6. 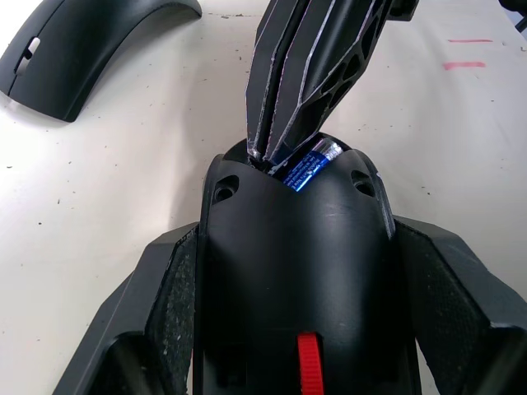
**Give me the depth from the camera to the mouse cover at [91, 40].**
about 5.5 in

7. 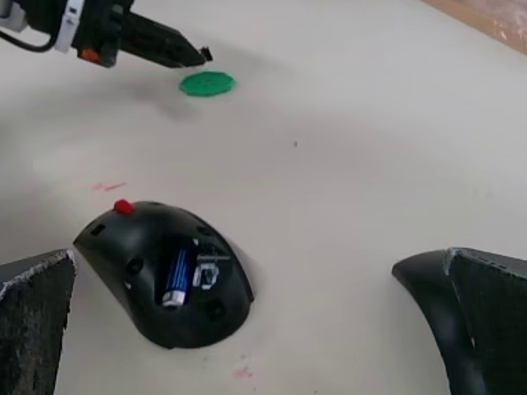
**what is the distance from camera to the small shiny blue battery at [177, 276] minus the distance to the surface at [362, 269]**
about -1.5 in

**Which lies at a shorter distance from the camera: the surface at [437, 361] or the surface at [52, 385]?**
the surface at [52, 385]

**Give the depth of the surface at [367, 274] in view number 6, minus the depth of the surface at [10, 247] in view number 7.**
-8.8 in

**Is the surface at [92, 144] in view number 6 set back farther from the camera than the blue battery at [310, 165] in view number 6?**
yes

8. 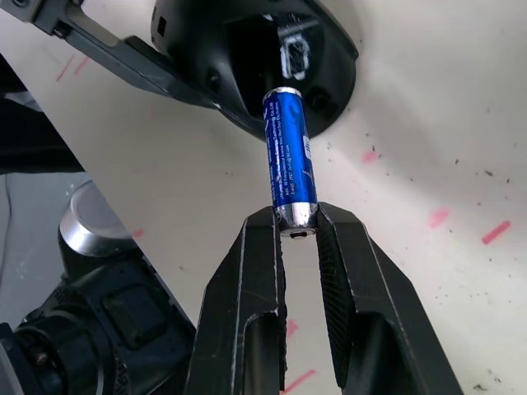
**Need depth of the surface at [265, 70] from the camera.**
about 4.9 in

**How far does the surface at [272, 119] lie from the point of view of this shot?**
about 4.0 in

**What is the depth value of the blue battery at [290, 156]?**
about 3.8 in

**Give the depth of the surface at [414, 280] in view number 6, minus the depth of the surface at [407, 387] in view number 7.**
-5.7 in

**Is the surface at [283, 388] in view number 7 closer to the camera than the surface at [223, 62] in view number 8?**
no

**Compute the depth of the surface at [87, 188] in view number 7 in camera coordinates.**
about 13.9 in

